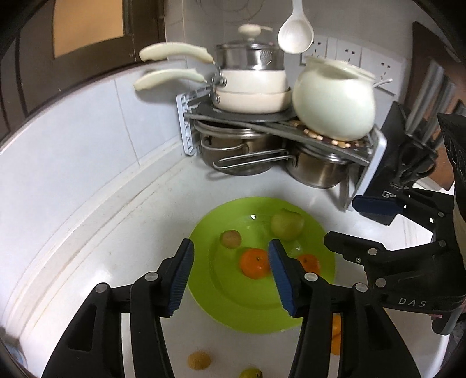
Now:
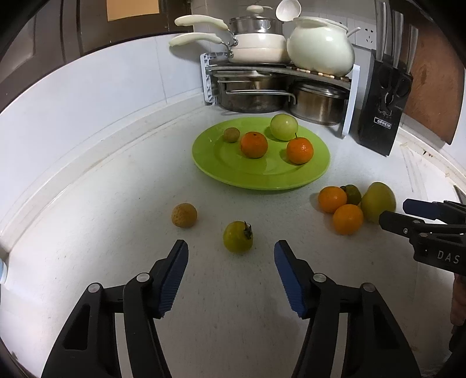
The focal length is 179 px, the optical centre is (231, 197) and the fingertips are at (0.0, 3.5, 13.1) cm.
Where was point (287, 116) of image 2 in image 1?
[292, 215]
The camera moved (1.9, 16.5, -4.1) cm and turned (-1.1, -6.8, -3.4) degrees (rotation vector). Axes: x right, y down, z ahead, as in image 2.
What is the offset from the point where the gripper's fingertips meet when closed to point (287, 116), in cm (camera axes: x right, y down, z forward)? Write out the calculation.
Match in image 1: (292, 215)
Lens distortion: too large to triangulate
Estimated depth ~ 27.5 cm
Right of the camera ~ 9.8 cm
Down from the camera ~ -14.1 cm
From the fingertips = (right, down, depth) - fingertips = (9.8, -14.1, 27.5) - (0.0, 3.5, 13.1) = (9.8, -17.6, 14.4) cm
Is that point where the fingertips would close? no
